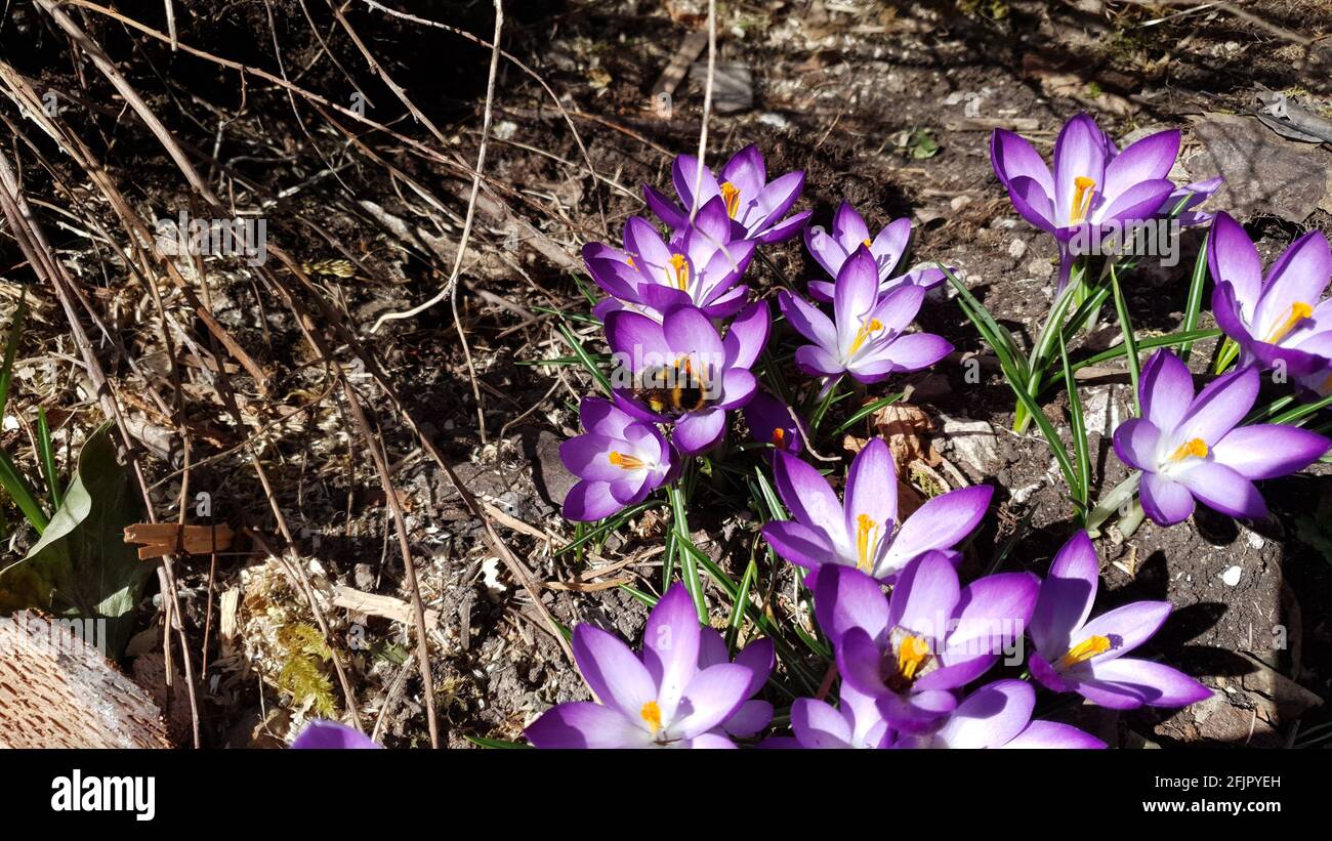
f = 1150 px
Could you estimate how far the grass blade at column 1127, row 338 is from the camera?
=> The grass blade at column 1127, row 338 has a depth from the camera of 33.0 cm.
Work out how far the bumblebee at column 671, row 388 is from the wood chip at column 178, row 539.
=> The distance from the bumblebee at column 671, row 388 to the wood chip at column 178, row 539 is 14.1 cm.
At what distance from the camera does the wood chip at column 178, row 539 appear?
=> From the lens, the wood chip at column 178, row 539 is about 31.6 cm away.
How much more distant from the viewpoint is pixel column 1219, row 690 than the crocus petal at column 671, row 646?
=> Compared with the crocus petal at column 671, row 646, pixel column 1219, row 690 is farther from the lens by 4.9 cm.
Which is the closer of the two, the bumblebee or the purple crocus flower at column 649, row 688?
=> Of the bumblebee and the purple crocus flower at column 649, row 688, the lower depth value goes to the purple crocus flower.
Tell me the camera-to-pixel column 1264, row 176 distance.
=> Looking through the camera, pixel column 1264, row 176 is about 39.7 cm away.
